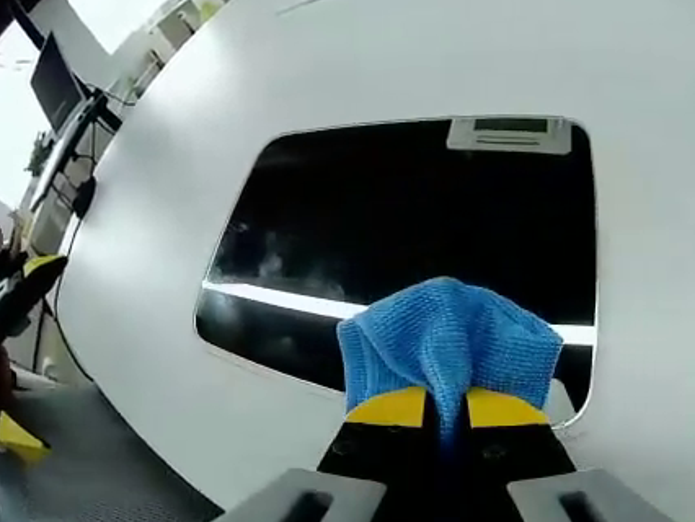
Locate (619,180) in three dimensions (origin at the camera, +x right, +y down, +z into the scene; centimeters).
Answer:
(12.9, -3.8, 12.4)

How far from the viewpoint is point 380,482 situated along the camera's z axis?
2.56 inches

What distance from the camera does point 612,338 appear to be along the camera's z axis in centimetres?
10.4

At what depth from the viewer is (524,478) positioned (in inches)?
2.29

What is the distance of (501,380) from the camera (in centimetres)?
9.7

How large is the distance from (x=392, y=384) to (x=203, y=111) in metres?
0.40

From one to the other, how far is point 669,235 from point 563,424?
0.10 metres

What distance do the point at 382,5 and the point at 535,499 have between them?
42.3 cm

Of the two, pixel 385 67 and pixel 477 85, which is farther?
pixel 385 67

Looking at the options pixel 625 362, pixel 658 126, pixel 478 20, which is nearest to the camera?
pixel 625 362

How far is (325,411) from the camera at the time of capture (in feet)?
0.50

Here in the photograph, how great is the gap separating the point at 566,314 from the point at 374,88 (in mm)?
205

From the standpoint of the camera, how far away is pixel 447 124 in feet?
0.60

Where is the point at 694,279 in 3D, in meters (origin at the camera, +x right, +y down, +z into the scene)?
(0.146, 0.012, 0.091)

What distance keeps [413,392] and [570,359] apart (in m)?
0.06

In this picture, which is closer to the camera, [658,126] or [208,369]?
[658,126]

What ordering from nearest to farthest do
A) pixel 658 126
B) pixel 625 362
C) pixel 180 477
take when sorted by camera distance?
pixel 625 362, pixel 658 126, pixel 180 477

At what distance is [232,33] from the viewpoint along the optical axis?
20.54 inches

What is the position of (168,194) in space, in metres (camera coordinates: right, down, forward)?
(-0.189, -0.063, 0.318)

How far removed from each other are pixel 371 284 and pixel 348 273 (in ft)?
0.05

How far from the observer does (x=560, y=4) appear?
0.20 m

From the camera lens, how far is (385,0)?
31.1 cm

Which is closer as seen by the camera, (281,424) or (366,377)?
(366,377)
